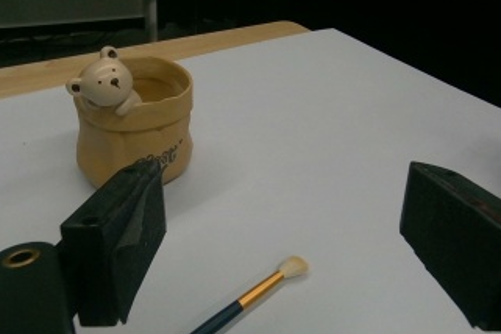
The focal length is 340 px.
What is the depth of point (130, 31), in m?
2.030
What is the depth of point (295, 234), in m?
0.251
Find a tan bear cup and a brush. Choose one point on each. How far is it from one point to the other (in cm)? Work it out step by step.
Tan bear cup: at (133, 119), depth ≈ 21.0 cm
Brush: at (292, 269), depth ≈ 22.1 cm
Gap across the image ≈ 13.9 cm
Depth gap = 22.1 − 21.0 = 1.1 cm
Distance = √(gap across the image² + depth gap²) = √(13.9² + 1.1²) = 13.9 cm
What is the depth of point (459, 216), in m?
0.077
